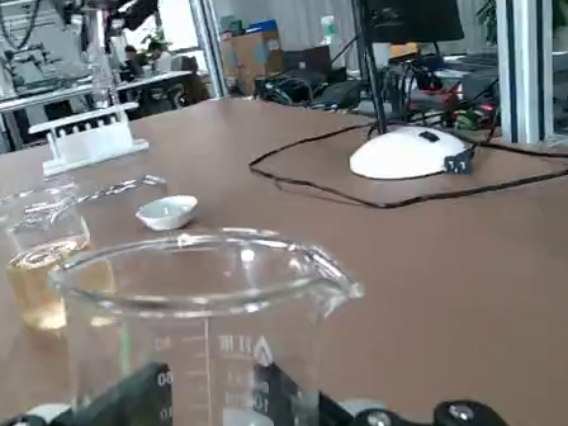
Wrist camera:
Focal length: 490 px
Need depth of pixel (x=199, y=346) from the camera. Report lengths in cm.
11.3 cm.

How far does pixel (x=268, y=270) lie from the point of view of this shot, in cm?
It's roughly 17.5 cm from the lens.

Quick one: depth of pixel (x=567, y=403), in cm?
Around 24.2 cm.

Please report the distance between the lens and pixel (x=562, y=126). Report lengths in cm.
Pixel (x=562, y=126) sits about 63.1 cm away.

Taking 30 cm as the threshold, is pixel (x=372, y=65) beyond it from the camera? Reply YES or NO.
YES

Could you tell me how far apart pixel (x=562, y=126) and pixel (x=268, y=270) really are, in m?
That's roughly 0.590 m.

